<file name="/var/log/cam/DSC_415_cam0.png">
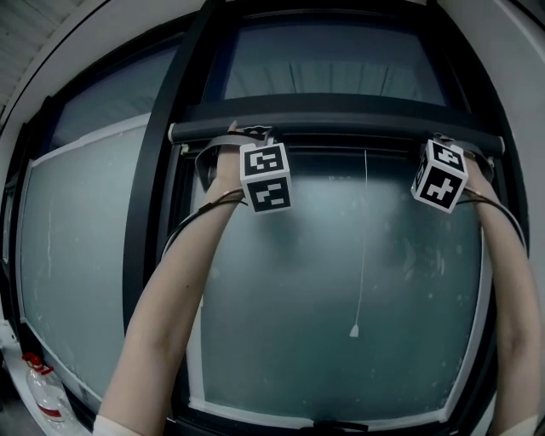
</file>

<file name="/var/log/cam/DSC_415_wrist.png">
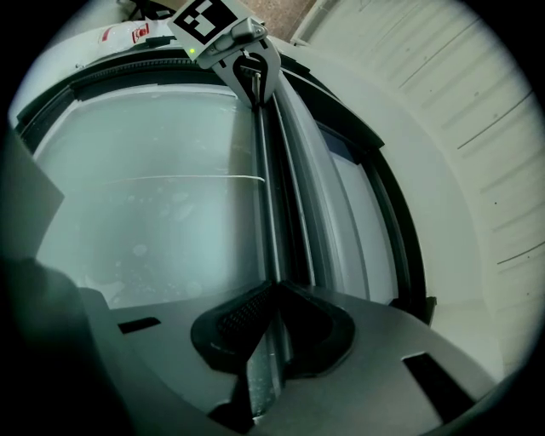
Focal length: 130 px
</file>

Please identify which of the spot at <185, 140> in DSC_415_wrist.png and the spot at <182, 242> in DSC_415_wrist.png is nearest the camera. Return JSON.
{"estimate": "spot at <182, 242> in DSC_415_wrist.png"}

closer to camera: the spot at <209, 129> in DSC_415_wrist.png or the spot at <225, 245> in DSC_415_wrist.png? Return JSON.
{"estimate": "spot at <225, 245> in DSC_415_wrist.png"}

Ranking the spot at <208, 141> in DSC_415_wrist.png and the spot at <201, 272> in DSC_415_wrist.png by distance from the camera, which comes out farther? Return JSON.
{"estimate": "spot at <208, 141> in DSC_415_wrist.png"}

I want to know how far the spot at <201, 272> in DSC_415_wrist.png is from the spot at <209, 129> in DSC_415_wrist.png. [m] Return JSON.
{"estimate_m": 0.264}

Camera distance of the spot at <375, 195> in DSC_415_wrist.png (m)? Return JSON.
{"estimate_m": 0.606}

